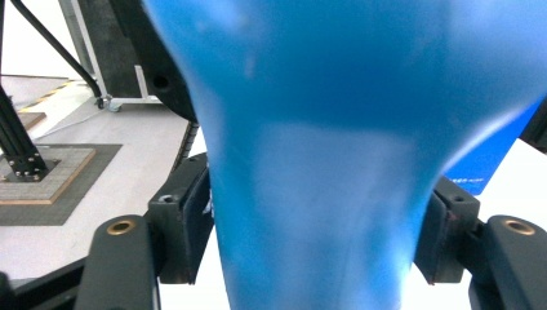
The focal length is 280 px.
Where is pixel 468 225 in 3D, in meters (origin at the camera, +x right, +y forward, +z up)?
(0.053, 0.075, -0.019)

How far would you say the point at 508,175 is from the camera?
15.15 inches

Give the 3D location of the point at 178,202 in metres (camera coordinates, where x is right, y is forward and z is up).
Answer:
(-0.026, 0.076, -0.013)

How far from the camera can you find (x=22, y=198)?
1.25m

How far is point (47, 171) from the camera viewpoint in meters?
1.40

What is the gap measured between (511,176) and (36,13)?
2.71 metres

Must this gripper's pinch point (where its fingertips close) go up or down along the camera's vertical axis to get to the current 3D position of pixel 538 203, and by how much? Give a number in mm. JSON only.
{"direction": "down", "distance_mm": 53}

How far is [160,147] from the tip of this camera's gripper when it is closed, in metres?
1.66

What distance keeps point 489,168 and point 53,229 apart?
1427mm

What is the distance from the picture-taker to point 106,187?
134.0 centimetres

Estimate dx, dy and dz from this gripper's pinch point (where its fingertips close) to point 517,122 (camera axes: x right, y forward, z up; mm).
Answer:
(246, 177, 40)

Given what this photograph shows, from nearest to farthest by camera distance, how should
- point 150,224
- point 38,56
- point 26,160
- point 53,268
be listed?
point 150,224
point 53,268
point 26,160
point 38,56

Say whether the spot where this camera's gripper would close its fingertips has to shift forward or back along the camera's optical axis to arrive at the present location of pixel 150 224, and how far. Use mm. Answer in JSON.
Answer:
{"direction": "back", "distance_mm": 38}

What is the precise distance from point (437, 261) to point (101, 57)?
7.111 ft

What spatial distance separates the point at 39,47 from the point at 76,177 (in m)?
1.74

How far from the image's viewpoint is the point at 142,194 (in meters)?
1.31

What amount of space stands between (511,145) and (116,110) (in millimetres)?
2213

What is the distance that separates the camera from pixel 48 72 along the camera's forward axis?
2.50 meters

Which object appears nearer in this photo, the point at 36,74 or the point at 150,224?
the point at 150,224

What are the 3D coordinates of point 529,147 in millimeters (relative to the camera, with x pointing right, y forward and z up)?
(413, 449, 11)

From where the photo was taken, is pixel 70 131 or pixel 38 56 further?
pixel 38 56

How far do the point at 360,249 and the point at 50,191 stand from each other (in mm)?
1610

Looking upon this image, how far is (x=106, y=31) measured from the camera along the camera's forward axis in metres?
1.70

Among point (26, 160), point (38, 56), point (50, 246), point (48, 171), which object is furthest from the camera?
point (38, 56)

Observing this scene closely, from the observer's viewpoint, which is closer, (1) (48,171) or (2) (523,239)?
(2) (523,239)

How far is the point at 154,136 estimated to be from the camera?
5.724 feet

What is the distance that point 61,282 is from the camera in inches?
2.50
